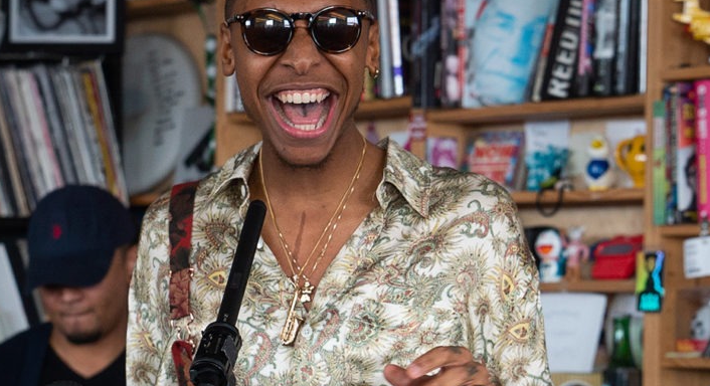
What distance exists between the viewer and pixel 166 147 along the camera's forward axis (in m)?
4.57

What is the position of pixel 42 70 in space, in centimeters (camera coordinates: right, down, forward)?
(-88, -34, 433)

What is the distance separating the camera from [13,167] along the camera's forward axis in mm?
4242

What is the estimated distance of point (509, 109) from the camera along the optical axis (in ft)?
12.4

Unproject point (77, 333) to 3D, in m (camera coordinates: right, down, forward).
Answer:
(-0.56, 0.28, 3.09)

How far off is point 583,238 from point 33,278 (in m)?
1.48

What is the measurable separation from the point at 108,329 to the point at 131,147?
1604 mm

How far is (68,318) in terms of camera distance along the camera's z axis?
309 centimetres

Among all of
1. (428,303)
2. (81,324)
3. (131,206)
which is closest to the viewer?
(428,303)

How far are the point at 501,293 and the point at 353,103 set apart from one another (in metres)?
0.28

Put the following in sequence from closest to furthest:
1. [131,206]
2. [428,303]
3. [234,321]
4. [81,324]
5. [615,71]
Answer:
1. [234,321]
2. [428,303]
3. [81,324]
4. [615,71]
5. [131,206]

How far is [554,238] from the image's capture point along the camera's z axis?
387 centimetres

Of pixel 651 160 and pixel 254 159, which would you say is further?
pixel 651 160

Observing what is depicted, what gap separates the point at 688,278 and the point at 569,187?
1.30 ft

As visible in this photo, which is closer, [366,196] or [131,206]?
[366,196]

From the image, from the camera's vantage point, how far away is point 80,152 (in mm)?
4339

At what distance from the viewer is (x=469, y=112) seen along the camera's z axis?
384cm

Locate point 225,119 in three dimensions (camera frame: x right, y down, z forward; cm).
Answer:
(-36, -21, 428)

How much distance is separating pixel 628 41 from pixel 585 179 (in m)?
0.41

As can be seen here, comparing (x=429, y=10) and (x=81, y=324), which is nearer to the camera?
(x=81, y=324)

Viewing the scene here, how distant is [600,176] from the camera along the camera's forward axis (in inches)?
149

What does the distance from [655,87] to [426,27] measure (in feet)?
2.08

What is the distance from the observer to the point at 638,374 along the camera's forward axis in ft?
11.9
